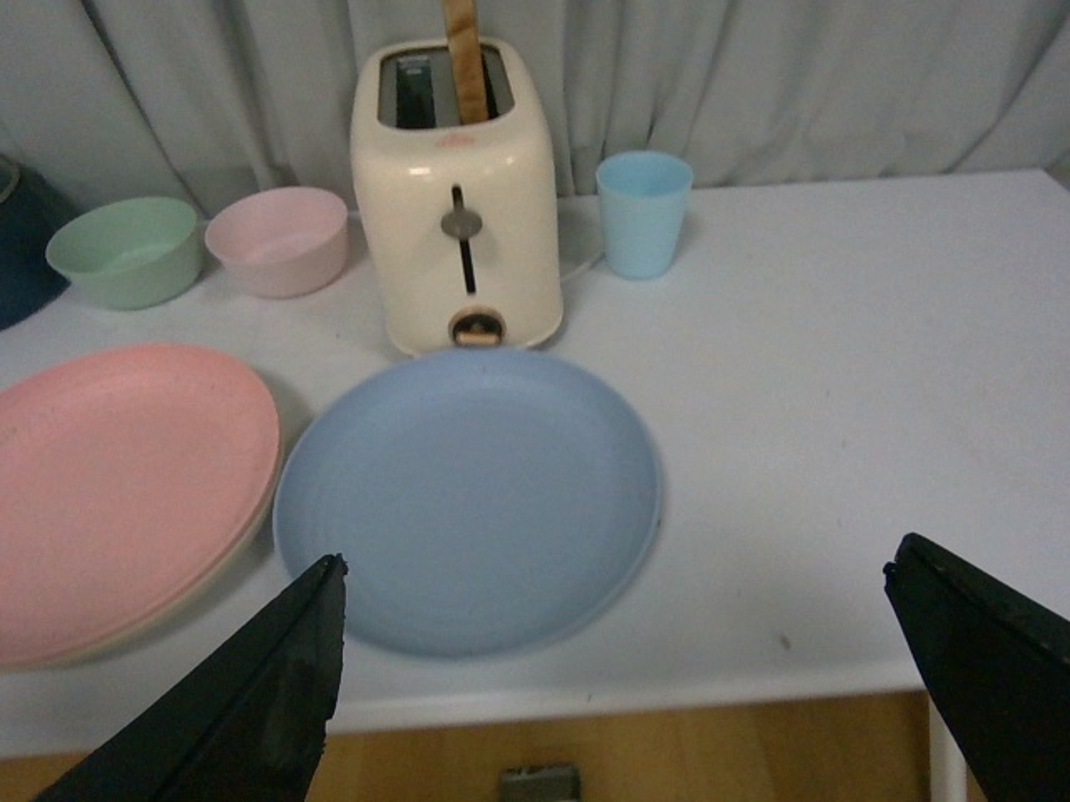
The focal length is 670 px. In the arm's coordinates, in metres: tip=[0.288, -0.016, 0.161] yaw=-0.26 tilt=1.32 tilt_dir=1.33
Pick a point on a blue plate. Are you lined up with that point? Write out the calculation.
Blue plate: pixel (468, 495)
Where the gripper would land if it went straight down: below the image
Gap right in the image: about -0.061 m
Gap up in the image: about 0.200 m
Image right, in the arm's axes = (cos(yaw), sin(yaw)) = (cos(-0.26), sin(-0.26)) = (0.966, -0.257)
Image up, in the arm's axes = (-sin(yaw), cos(yaw)) = (0.257, 0.966)
Move = gap right * image right + gap up * image up = -0.061 * (0.966, -0.257) + 0.200 * (0.257, 0.966) = (-0.008, 0.209) m
Goal = tip + move = (0.288, -0.016) + (-0.008, 0.209) = (0.280, 0.193) m
Length of the move = sqrt((-0.008)^2 + 0.209^2) = 0.209 m
Lined up (within 0.02 m)? 0.209 >= 0.02, so no
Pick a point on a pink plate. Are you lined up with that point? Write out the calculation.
Pink plate: pixel (116, 485)
Where the gripper would land if it went straight down: below the image
Gap right in the image: about -0.291 m
Gap up in the image: about 0.210 m
Image right, in the arm's axes = (cos(yaw), sin(yaw)) = (cos(-0.26), sin(-0.26)) = (0.966, -0.257)
Image up, in the arm's axes = (-sin(yaw), cos(yaw)) = (0.257, 0.966)
Move = gap right * image right + gap up * image up = -0.291 * (0.966, -0.257) + 0.210 * (0.257, 0.966) = (-0.227, 0.278) m
Goal = tip + move = (0.288, -0.016) + (-0.227, 0.278) = (0.061, 0.262) m
Length of the move = sqrt((-0.227)^2 + 0.278^2) = 0.359 m
Lined up (within 0.02 m)? 0.359 >= 0.02, so no
